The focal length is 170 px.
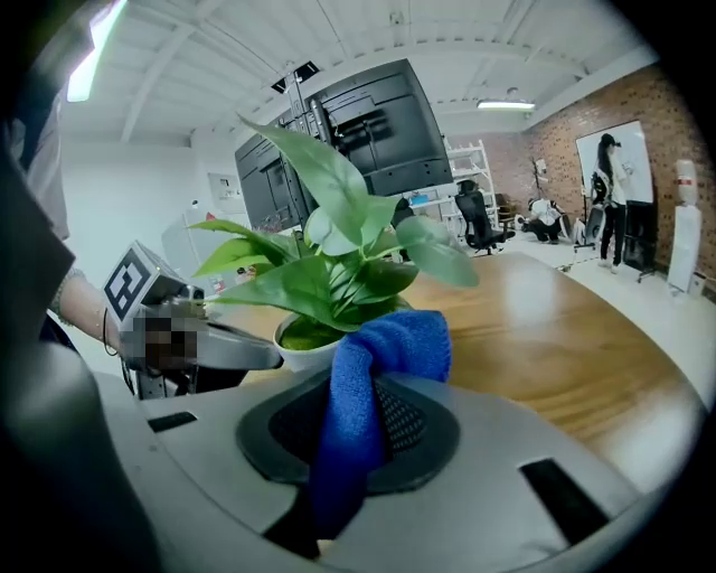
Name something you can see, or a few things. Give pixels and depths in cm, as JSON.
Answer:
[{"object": "blue cloth", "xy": [365, 387], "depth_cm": 8.3}]

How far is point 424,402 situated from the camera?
61 millimetres

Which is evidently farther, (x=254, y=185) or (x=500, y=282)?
(x=254, y=185)

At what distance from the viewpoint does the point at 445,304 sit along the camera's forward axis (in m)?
0.258

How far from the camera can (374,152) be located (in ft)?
2.001

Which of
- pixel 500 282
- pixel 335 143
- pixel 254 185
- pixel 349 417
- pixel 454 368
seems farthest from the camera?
pixel 254 185

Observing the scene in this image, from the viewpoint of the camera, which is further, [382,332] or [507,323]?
[507,323]

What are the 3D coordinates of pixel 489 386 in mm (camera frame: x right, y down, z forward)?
(121, 90, 115)

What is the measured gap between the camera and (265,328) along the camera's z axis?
367 millimetres

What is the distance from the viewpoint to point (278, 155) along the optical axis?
655 millimetres

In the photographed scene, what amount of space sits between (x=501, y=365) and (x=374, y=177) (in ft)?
2.442

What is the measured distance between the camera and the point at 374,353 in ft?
0.324

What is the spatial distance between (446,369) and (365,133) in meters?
0.868

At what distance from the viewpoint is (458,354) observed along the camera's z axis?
16.3cm

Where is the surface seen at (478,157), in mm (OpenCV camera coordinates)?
(2282, -2389, 2259)

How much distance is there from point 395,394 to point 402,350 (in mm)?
35

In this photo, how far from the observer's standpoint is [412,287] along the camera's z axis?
36.0 cm

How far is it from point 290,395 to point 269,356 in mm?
84
